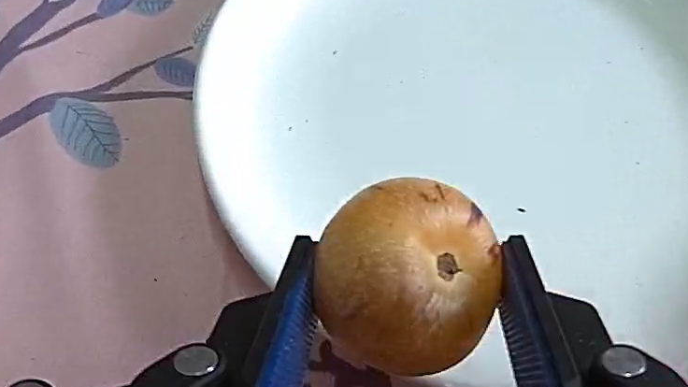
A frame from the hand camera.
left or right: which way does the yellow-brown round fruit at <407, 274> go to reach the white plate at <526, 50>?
Right.
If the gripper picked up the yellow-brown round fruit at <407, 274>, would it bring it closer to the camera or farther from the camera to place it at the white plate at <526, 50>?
Farther.
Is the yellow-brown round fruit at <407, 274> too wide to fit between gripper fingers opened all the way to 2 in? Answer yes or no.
No.
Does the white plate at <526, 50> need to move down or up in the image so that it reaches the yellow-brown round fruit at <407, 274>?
Down.
